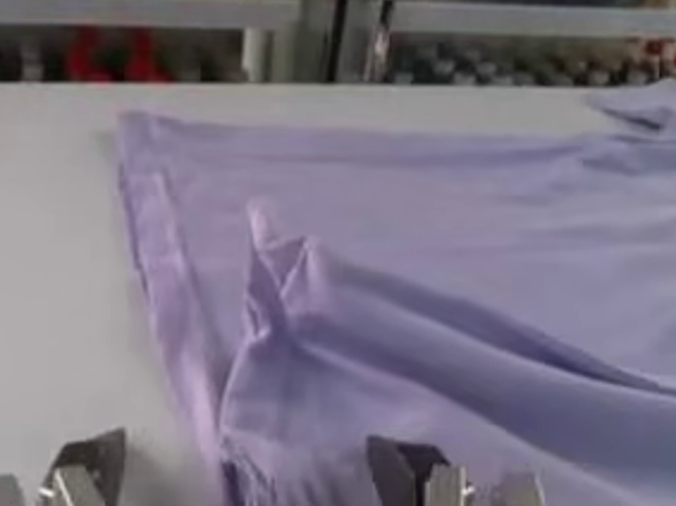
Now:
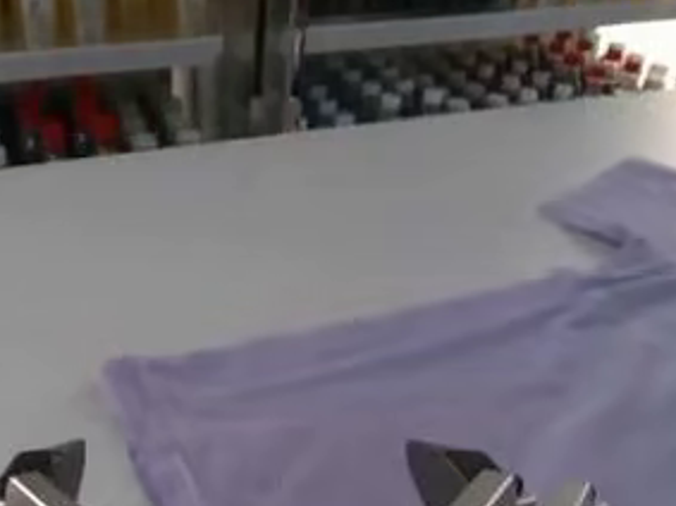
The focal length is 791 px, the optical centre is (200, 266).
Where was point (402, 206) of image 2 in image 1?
[500, 179]
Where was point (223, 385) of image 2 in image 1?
[210, 380]
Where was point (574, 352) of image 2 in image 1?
out of view
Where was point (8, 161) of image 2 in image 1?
hidden
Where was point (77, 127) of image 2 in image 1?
hidden
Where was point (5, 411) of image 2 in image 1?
out of view
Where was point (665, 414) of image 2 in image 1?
out of view
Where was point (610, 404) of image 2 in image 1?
out of view
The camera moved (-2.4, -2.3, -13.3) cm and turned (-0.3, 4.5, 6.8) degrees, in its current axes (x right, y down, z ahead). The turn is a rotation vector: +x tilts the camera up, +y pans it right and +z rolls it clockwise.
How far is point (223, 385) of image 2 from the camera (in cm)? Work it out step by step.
Same point in image 1: (210, 380)
Lens distortion: small
Corrected for the turn = (210, 380) rotated by (0.3, -4.5, -6.8) degrees = (161, 378)
Parallax in x = 161 - 223 = -62 px
Pixels from centre = 161 - 200 = -39 px
Depth = (focal length * move right - pixels from centre * move ahead) / parallax = (791 * (-2.4) - (-39) * (-13.3)) / (-62) = (-1898.4 - 518.7) / (-62) = -2417.1 / (-62) = 39.0 cm
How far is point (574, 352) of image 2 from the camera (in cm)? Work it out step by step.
Same point in image 1: out of view, so can't triangulate
Depth ≈ 42.3 cm
